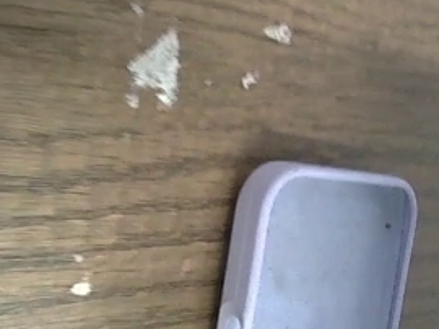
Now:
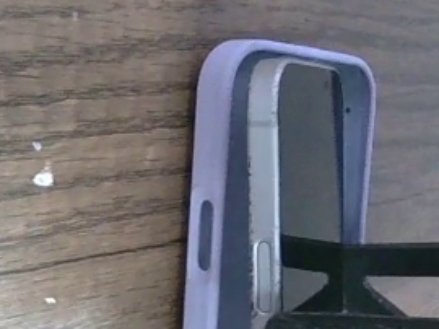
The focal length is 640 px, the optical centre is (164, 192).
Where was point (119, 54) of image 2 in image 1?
[165, 172]
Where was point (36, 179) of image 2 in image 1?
[74, 289]
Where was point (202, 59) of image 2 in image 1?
[245, 176]
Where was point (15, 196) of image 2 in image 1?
[53, 304]
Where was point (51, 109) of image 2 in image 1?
[95, 224]
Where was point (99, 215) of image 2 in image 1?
[131, 324]
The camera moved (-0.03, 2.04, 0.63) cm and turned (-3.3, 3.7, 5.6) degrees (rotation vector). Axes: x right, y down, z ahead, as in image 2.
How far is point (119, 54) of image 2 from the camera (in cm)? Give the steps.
Same point in image 1: (165, 172)
Lens distortion: small
Without the rotation = (165, 172) rotated by (3.3, -3.7, -5.6) degrees = (120, 137)
Shift in y = 137 - 54 = 83 px
Pixels from centre = 137 - 192 = -55 px
Depth = (focal length * move down - pixels from centre * move ahead) / shift = (640 * 2.04 - (-55) * 0.63) / 83 = (1305.6 - (-34.65)) / 83 = 1340.25 / 83 = 16.1 cm
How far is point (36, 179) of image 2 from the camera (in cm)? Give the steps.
Same point in image 1: (74, 289)
Lens distortion: small
Without the rotation = (74, 289) rotated by (3.3, -3.7, -5.6) degrees = (40, 263)
Shift in y = 263 - 179 = 84 px
Pixels from centre = 263 - 192 = 71 px
Depth = (focal length * move down - pixels from centre * move ahead) / shift = (640 * 2.04 - 71 * 0.63) / 84 = (1305.6 - 44.73) / 84 = 1260.87 / 84 = 15.0 cm
